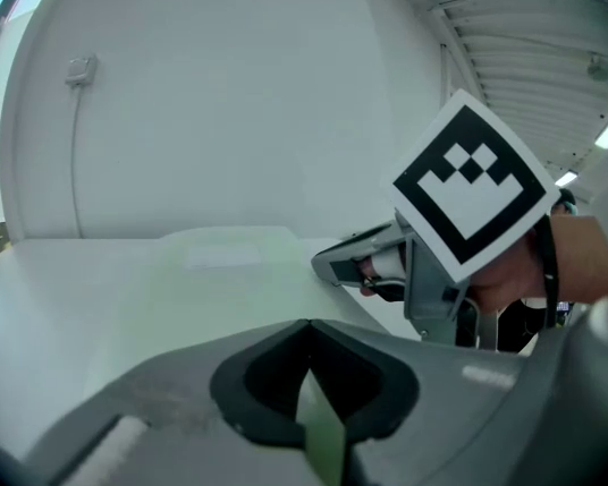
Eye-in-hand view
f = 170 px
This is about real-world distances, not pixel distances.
The point at (383, 119) and the point at (416, 262) sit about 92.9 cm from each other.
In camera coordinates, the point at (413, 280) has a depth of 8.8 cm.
Measured from the camera, the point at (429, 249) is 7.1 cm away.
How much farther the point at (373, 168) is than the point at (416, 262) from the camera: 68.7 cm.
